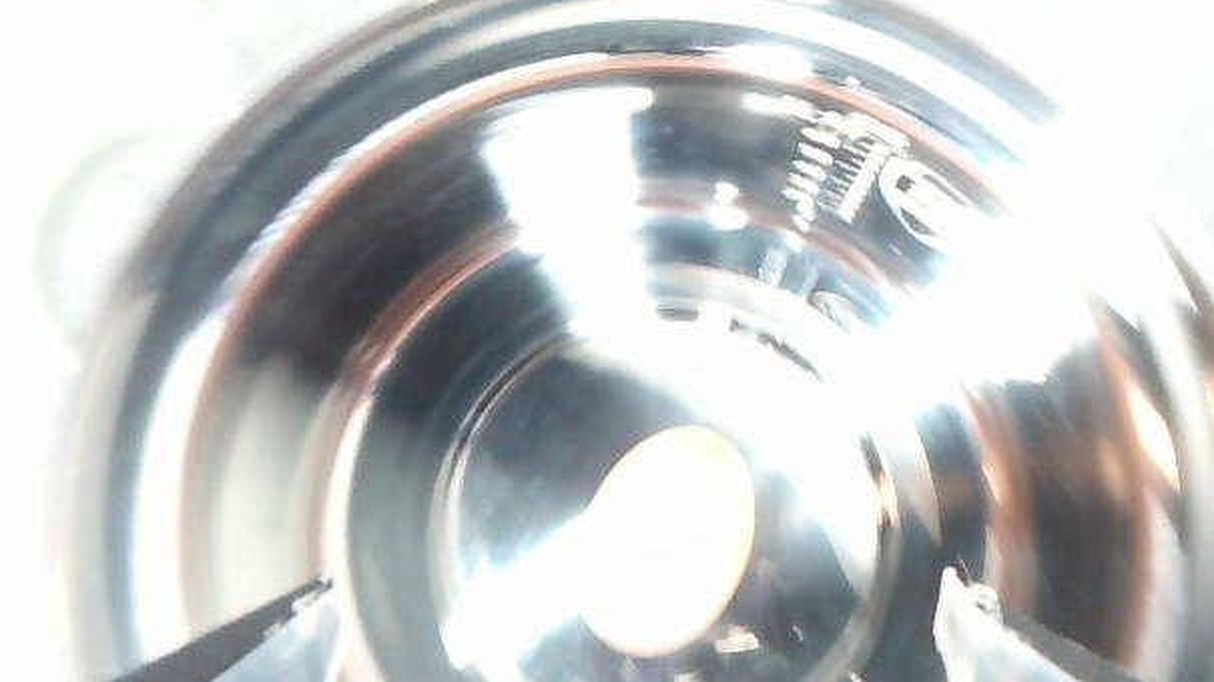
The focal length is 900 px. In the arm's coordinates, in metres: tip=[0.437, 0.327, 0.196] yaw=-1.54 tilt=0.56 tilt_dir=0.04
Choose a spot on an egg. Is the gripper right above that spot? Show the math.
Egg: at (673, 538)
Going straight down, the gripper lands at: (654, 603)
Gap right in the picture ≈ 0.006 m
Gap up in the picture ≈ 0.020 m
Picture right, in the arm's axes = (cos(yaw), sin(yaw)) = (cos(-1.54), sin(-1.54)) = (0.031, -1.000)
Picture up, in the arm's axes = (-sin(yaw), cos(yaw)) = (1.000, 0.031)
Move = gap right × picture right + gap up × picture up = 0.006 × (0.031, -1.000) + 0.020 × (1.000, 0.031) = (0.020, -0.005) m
New position = tip + move = (0.437, 0.327) + (0.020, -0.005) = (0.457, 0.322) m
Distance to move = √(0.020² + (-0.005)²) = 0.021 m
Lined up (within 0.02 m)? 0.021 ≥ 0.02, so no
